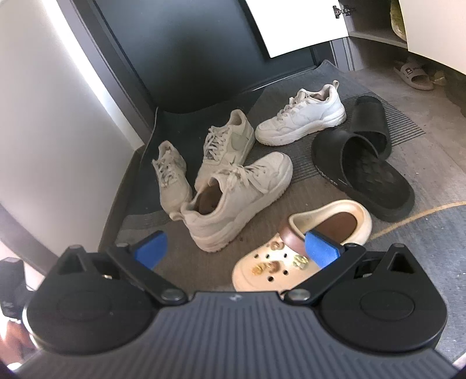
Q: Scanning the image from right to left, is the shoe at <235, 192> passed before the black slipper at <345, 157>?
A: No
Q: If a tool sweeps the black slipper at <345, 157> leftward in the camera image, does the black slipper at <345, 157> get closer to the shoe at <235, 192>?
A: Yes
Q: If the white sneaker at <309, 112> were shoved to the left across the picture, would it head toward the edge or the middle?
A: The middle
Q: If you pull the white sneaker at <309, 112> toward the centre of the photo, on which side of it are you, right or left?
A: Left
Q: In a NumPy image array indexed as img[row, col] with row 0 at the top, is the row index of the shoe at <235, 192> smaller than that of the white sneaker at <309, 112>?
A: No
